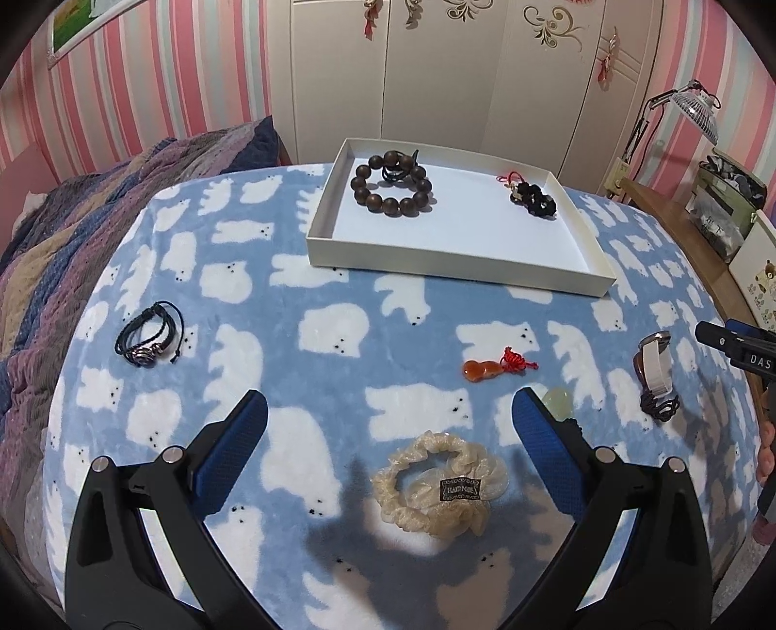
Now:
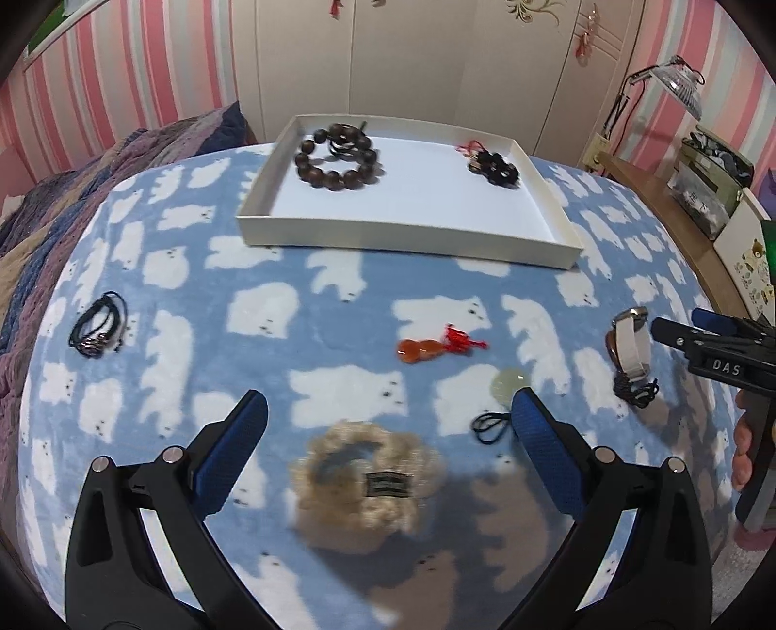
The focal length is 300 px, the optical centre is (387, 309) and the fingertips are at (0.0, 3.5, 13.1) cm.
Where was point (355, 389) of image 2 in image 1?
[426, 405]
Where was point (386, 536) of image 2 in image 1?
[454, 537]
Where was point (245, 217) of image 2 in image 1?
[314, 239]
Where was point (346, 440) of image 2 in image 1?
[430, 449]
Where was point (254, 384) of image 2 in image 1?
[328, 399]
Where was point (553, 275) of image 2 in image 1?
[589, 303]
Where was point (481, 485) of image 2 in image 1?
[533, 489]
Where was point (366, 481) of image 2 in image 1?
[440, 487]
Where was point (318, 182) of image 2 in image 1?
[377, 207]
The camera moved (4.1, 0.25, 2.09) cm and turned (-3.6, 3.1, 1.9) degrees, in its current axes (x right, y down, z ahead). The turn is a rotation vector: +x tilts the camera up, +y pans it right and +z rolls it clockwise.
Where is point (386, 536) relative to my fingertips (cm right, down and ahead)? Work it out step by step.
In image 1: (454, 537)
Lens distortion: too large to triangulate
Estimated depth ~ 14.4 cm
Right of the camera ~ -0.1 cm
Down from the camera ~ 13.8 cm
From the fingertips = (right, down, depth) - fingertips = (-0.1, 13.8, 14.4) - (0.0, 3.5, 13.1) = (-0.1, 10.3, 1.3) cm
Between the fingers? no
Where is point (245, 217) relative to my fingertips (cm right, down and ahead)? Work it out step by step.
In image 1: (314, 239)
Lens distortion: too large to triangulate
Estimated depth ~ 22.4 cm
Right of the camera ~ -12.0 cm
Down from the camera ~ -7.7 cm
From the fingertips = (right, down, depth) - fingertips = (-12.0, -7.7, 22.4) - (0.0, 3.5, 13.1) = (-12.0, -11.2, 9.3) cm
Between the fingers? no
